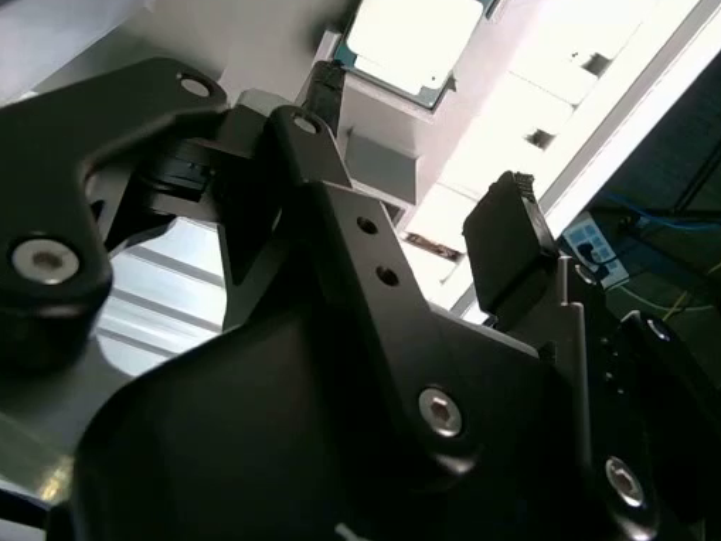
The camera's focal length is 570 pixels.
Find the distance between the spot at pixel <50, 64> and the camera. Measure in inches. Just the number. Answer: 6.2
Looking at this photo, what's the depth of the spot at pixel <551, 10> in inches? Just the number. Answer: 8.7
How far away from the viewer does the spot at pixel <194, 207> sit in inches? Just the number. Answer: 4.5
